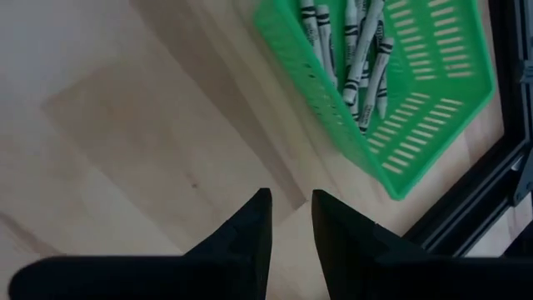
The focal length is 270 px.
The remaining forward travel before the fingers are even with the white crayon at (387, 42) is 0.107 m.
Looking down the gripper's axis, the fingertips are behind the green basket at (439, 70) by 0.117 m.
Measured against the claw, the green basket lies right.
The lateral and vertical move bringing the gripper in line with the white crayon at (387, 42) is 0.072 m to the right and 0.061 m up.
